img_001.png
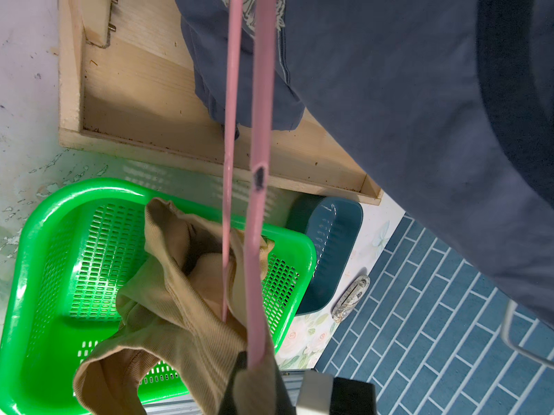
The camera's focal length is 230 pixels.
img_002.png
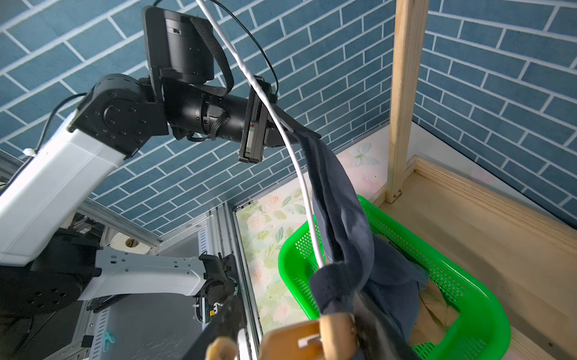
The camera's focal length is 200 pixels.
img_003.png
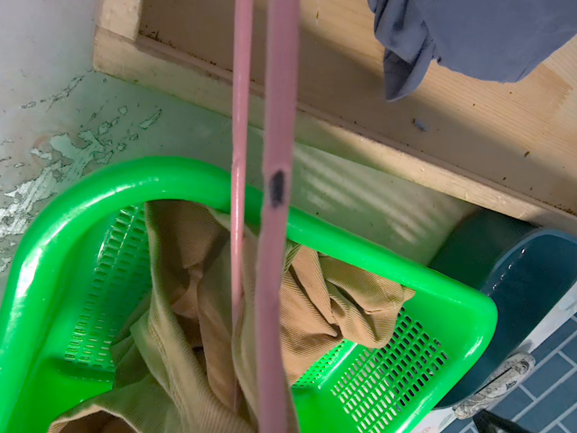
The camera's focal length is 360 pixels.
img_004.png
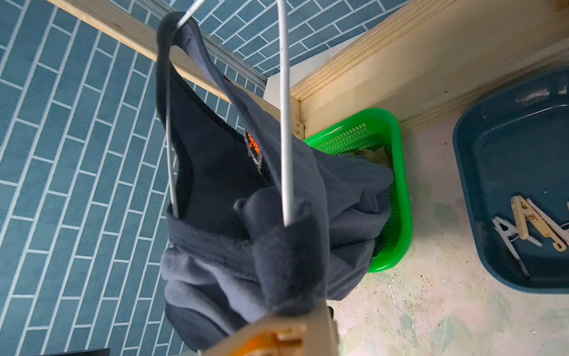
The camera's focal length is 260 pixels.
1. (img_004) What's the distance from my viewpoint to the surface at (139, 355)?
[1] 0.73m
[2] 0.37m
1
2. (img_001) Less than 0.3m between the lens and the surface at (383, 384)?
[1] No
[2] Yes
1
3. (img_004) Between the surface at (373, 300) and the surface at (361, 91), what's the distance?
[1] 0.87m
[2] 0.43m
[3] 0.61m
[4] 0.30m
2
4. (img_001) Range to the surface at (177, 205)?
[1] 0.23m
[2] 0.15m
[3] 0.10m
1
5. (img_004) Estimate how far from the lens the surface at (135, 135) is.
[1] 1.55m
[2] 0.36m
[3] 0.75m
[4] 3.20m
3
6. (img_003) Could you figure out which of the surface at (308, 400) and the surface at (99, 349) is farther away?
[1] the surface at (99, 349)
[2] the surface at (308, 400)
2
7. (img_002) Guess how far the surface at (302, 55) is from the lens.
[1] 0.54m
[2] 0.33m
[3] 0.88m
1
